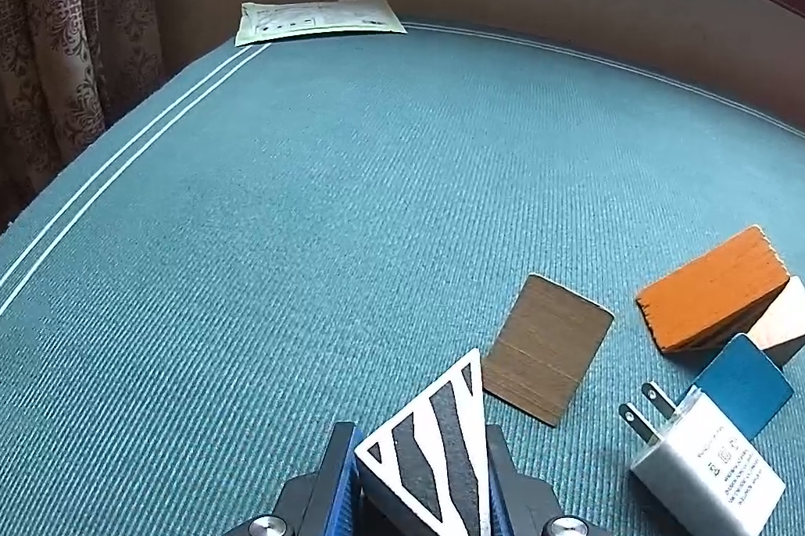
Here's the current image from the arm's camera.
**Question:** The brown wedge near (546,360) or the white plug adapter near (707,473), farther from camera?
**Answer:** The brown wedge

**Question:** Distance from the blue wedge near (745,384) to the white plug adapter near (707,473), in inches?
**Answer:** Approximately 1.7 in

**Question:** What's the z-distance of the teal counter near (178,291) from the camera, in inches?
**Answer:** Approximately 6.5 in

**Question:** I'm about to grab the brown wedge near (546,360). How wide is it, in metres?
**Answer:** Approximately 0.029 m

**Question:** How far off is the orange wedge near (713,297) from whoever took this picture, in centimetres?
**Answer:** Approximately 15.3 cm

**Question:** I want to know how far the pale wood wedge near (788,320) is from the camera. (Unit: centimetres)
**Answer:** Approximately 15.3 cm

